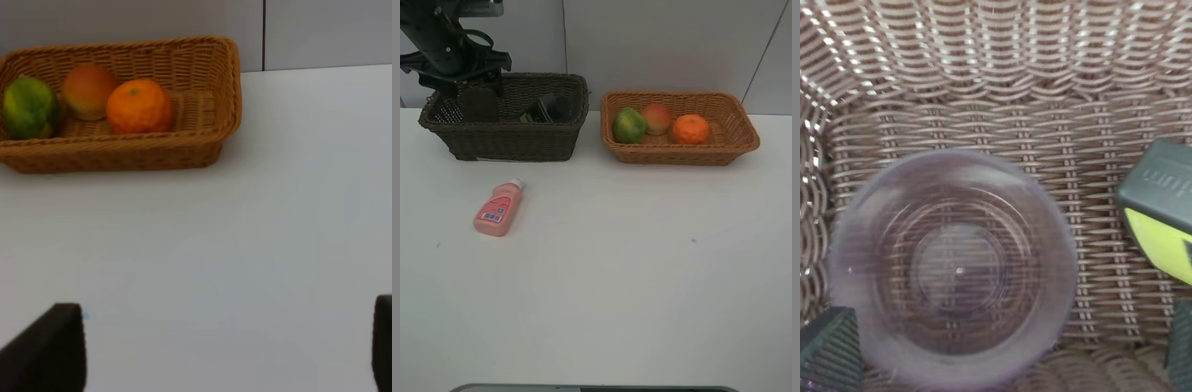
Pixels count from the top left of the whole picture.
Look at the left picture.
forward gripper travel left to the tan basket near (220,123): 44 cm
